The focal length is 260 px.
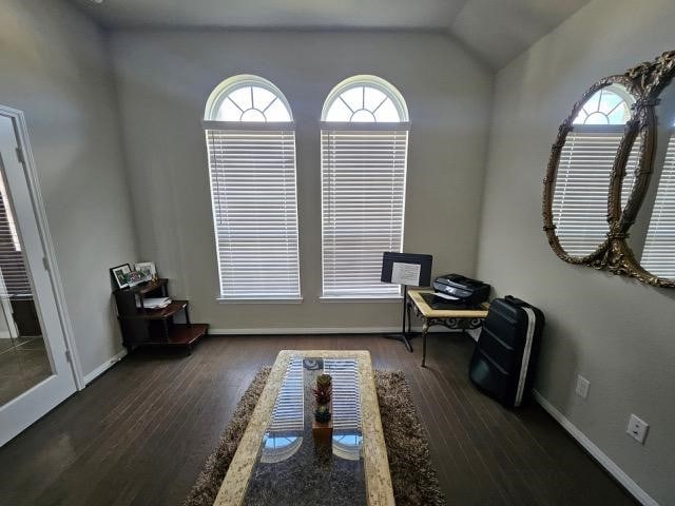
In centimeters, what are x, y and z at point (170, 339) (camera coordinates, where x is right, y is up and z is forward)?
(-168, -87, 257)

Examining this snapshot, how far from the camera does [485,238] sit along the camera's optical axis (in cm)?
261

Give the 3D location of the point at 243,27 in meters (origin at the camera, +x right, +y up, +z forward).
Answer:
(-0.85, 2.04, 2.32)

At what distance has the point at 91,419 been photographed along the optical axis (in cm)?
183

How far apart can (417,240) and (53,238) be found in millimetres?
3103

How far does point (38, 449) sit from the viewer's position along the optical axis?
5.23ft

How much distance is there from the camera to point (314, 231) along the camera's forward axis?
271cm

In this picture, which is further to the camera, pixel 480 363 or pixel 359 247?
pixel 359 247

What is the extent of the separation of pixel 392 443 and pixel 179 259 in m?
2.60

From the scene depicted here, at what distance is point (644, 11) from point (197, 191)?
3.28 metres

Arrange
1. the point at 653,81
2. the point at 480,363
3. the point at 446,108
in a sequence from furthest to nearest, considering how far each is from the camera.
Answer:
the point at 446,108, the point at 480,363, the point at 653,81

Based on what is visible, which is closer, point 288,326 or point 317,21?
point 317,21

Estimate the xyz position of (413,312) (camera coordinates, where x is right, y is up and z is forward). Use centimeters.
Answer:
(87, -68, 291)

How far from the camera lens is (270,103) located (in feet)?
8.54

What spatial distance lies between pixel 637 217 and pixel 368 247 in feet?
6.27

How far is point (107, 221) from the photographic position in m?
2.35

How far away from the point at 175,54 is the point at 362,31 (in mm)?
1748

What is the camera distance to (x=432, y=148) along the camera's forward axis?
2.57m

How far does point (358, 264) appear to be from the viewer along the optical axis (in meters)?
2.83

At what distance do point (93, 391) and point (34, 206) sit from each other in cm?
150

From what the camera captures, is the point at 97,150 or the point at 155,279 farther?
the point at 155,279

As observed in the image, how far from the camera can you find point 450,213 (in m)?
2.70

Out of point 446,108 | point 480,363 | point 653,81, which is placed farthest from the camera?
point 446,108
